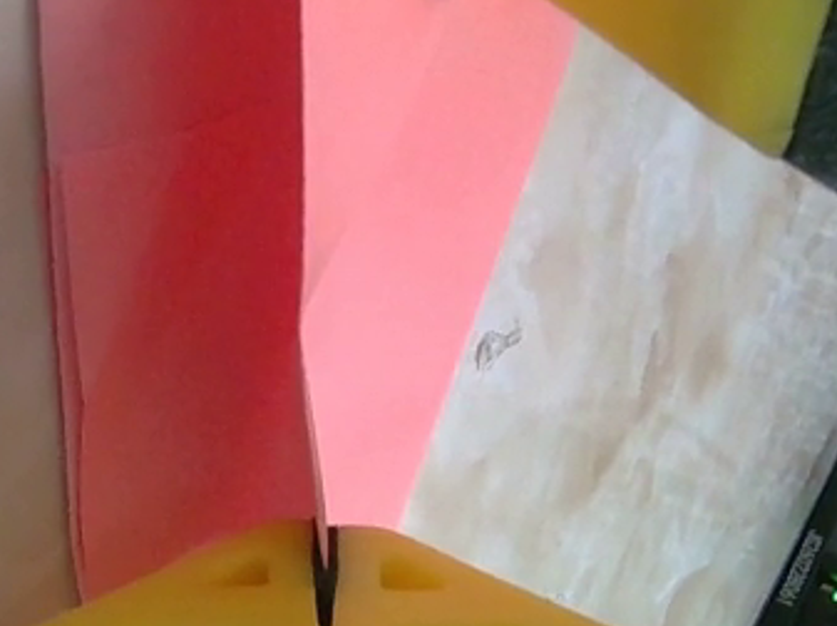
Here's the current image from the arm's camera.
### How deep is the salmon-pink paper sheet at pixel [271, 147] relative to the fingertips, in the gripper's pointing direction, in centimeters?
Roughly 1.1 cm.

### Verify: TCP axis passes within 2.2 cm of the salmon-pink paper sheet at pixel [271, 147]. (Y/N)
N.

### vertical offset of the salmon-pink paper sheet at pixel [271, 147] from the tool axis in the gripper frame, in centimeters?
4.0 cm up.

